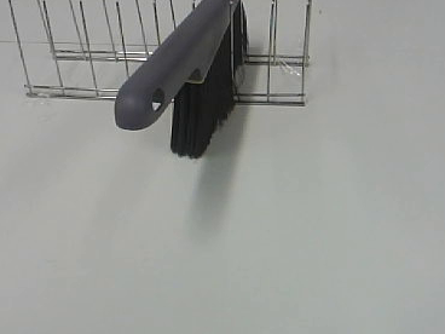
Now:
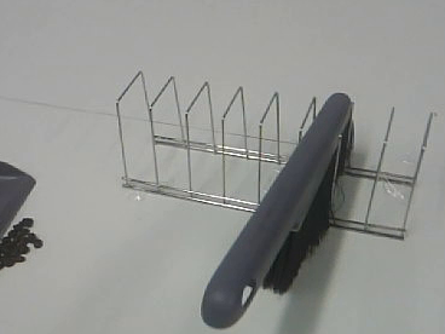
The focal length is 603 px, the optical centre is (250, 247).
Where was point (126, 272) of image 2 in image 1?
[41, 161]
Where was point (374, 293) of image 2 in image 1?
[284, 147]
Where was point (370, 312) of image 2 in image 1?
[283, 162]
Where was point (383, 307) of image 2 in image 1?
[294, 157]
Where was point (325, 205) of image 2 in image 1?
[228, 77]
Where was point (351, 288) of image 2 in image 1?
[262, 147]
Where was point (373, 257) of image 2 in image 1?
[279, 121]
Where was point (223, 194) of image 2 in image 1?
hidden
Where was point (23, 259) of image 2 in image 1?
out of view
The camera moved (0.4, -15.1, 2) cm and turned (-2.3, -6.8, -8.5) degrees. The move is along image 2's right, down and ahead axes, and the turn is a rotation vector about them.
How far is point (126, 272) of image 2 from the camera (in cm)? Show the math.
In image 1: (41, 161)
Lens distortion: small
With the camera's turn undone = (41, 161) rotated by (2.3, 6.8, 8.5) degrees = (133, 115)
Shift in y = 115 - 272 = -157 px
Pixels from centre = 115 - 247 = -132 px
Depth = (focal length × move down - pixels from centre × move ahead) / shift = (603 × (-15.1) - (-132) × 2) / (-157) = (-9105.3 - (-264)) / (-157) = -8841.3 / (-157) = 56.3 cm
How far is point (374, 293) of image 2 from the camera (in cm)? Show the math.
In image 1: (284, 147)
Lens distortion: small
With the camera's turn undone = (284, 147) rotated by (2.3, 6.8, 8.5) degrees = (374, 132)
Shift in y = 132 - 293 = -161 px
Pixels from centre = 132 - 247 = -115 px
Depth = (focal length × move down - pixels from centre × move ahead) / shift = (603 × (-15.1) - (-115) × 2) / (-161) = (-9105.3 - (-230)) / (-161) = -8875.3 / (-161) = 55.1 cm
